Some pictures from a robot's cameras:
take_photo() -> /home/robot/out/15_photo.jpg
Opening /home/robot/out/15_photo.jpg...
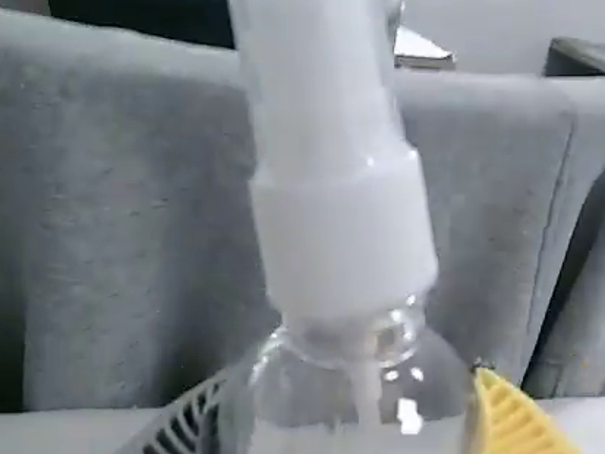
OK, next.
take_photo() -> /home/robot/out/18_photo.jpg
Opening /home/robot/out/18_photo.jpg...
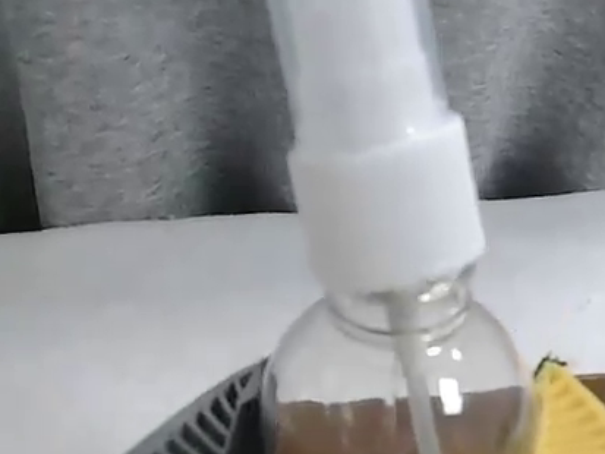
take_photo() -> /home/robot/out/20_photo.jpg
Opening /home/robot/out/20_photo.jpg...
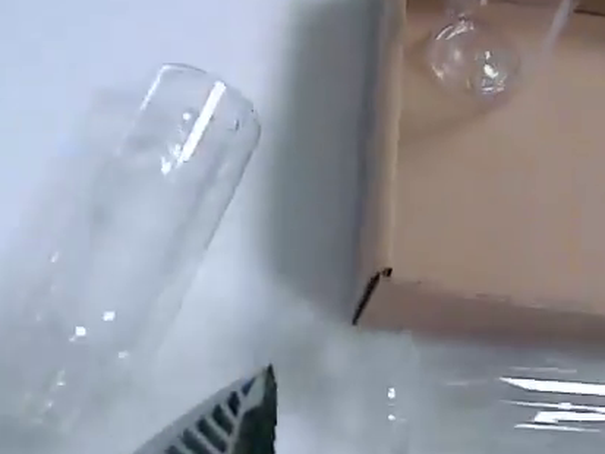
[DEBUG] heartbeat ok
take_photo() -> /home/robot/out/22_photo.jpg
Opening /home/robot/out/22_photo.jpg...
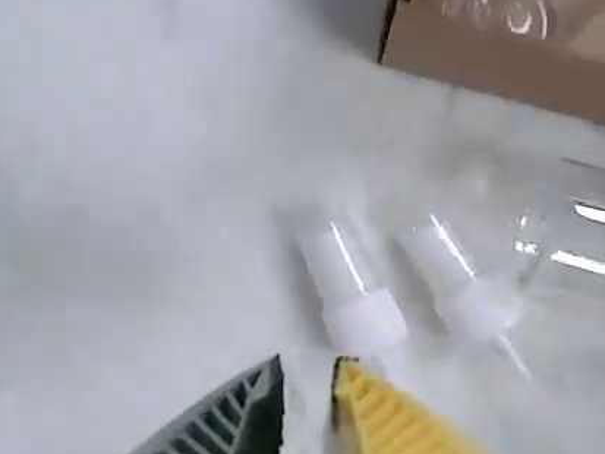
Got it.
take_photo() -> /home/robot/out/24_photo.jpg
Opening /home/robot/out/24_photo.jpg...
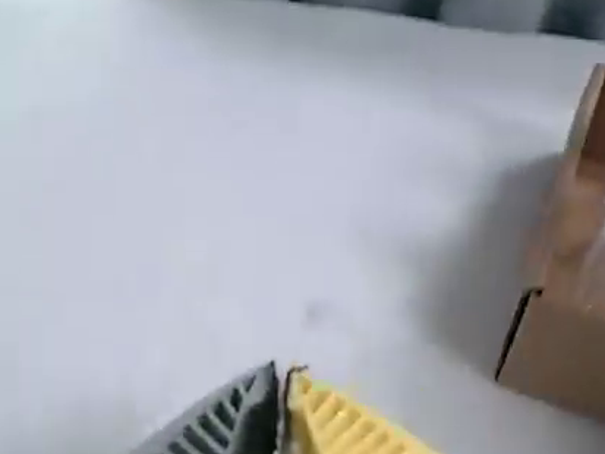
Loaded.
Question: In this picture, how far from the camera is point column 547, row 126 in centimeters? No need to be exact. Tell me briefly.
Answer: About 35 cm from the camera.

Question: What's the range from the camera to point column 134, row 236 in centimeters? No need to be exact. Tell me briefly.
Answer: Roughly 28 cm.

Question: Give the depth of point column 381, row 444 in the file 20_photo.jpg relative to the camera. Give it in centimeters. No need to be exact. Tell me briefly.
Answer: That's 21 cm.

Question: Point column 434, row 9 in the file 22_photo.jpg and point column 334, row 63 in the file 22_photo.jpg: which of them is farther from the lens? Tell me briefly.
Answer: It's point column 334, row 63 in the file 22_photo.jpg.

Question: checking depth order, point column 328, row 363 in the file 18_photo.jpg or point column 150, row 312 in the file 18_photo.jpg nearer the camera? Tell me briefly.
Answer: The closer one is point column 328, row 363 in the file 18_photo.jpg.

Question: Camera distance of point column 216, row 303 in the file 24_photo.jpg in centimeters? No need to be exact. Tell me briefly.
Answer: Its depth is about 25 cm.

